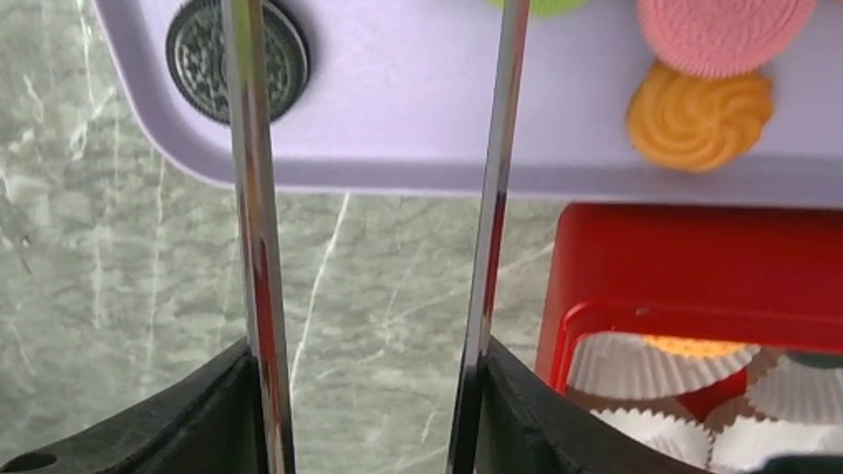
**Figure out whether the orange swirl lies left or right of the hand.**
right

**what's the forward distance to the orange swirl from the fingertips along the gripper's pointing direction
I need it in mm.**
77

